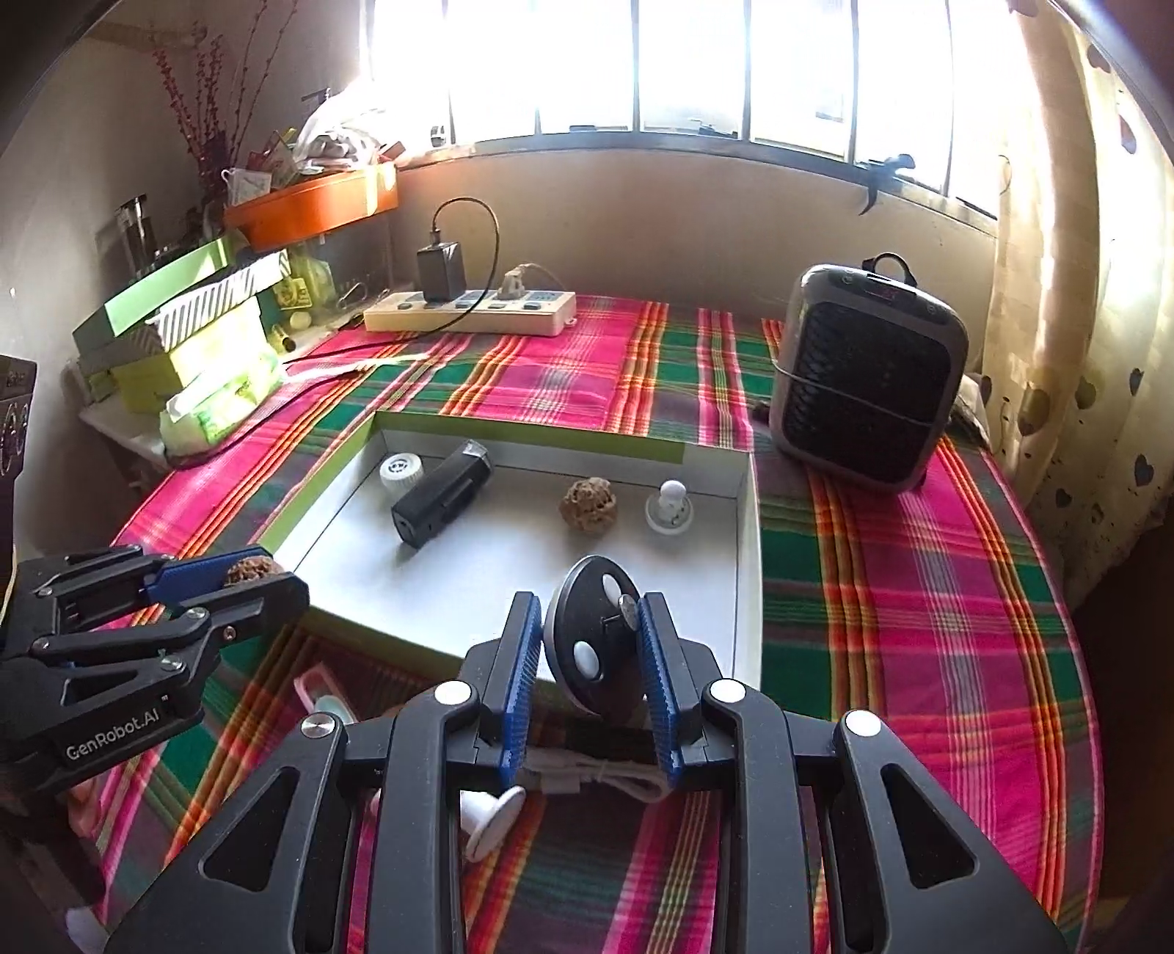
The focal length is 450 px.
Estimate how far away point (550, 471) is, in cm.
27.2
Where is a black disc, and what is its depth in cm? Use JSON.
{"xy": [580, 614], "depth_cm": 10.6}
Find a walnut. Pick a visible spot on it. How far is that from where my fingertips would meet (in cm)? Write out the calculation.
Where the fingertips would meet: at (587, 616), depth ≈ 12.9 cm
Walnut: at (588, 505), depth ≈ 22.2 cm
Forward = object depth - fingertip depth = 22.2 - 12.9 = 9.3 cm
Right of the fingertips ≈ 0.1 cm
Down from the fingertips ≈ -3.0 cm
Total distance = √(forward² + right² + down²) = √(9.3² + 0.1² + (-3.0)²) = 9.8 cm
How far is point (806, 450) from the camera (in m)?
0.264
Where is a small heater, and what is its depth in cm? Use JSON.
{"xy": [870, 362], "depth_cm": 21.0}
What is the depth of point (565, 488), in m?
0.263
